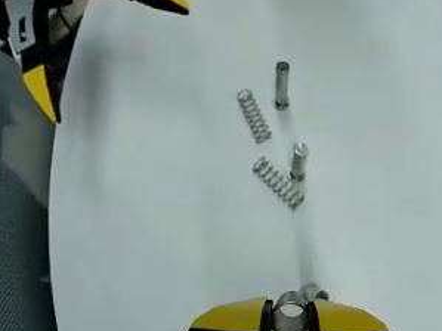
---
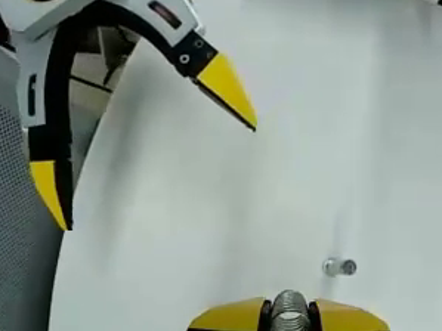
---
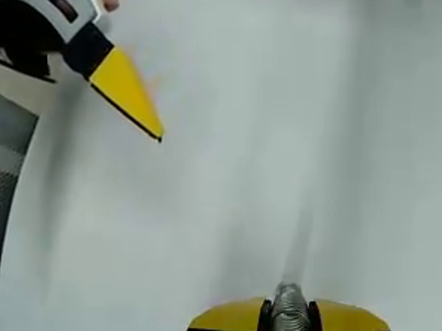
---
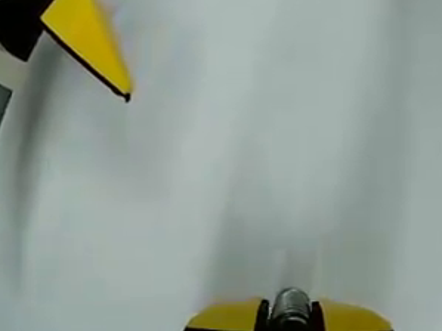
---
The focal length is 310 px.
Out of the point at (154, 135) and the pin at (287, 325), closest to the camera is the pin at (287, 325).
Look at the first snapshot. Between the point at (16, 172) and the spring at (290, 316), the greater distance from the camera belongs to the point at (16, 172).
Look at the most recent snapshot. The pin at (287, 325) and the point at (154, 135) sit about 127 mm from each other.
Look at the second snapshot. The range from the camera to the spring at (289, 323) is 102 mm.
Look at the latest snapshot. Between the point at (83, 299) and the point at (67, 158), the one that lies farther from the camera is the point at (67, 158).
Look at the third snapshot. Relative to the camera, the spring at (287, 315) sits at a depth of 104 mm.
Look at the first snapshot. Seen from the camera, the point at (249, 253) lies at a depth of 256 mm.
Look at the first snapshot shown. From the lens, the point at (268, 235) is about 259 mm away.
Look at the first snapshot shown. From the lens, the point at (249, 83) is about 314 mm away.
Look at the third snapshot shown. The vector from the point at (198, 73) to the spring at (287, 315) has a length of 207 mm.
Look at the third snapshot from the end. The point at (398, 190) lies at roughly 256 mm from the camera.
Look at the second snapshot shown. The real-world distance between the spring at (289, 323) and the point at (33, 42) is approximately 210 mm.
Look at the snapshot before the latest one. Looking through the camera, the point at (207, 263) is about 208 mm away.
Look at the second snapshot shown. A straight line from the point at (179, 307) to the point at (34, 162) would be 168 mm long.
